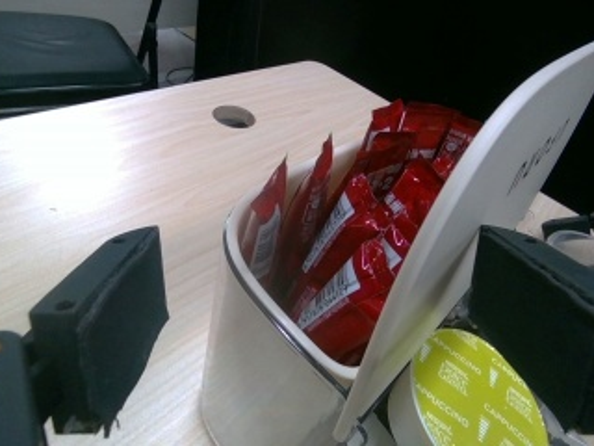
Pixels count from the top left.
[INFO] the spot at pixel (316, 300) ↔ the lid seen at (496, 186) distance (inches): 2.8
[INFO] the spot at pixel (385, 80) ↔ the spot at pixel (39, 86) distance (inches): 35.3
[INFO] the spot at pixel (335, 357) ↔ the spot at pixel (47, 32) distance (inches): 46.4
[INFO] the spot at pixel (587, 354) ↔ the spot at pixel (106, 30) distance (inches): 50.0
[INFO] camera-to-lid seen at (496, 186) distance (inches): 3.6
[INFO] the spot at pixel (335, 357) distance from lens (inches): 5.2
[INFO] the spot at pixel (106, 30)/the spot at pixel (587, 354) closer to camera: spot at pixel (587, 354)
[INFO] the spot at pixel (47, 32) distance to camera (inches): 38.3
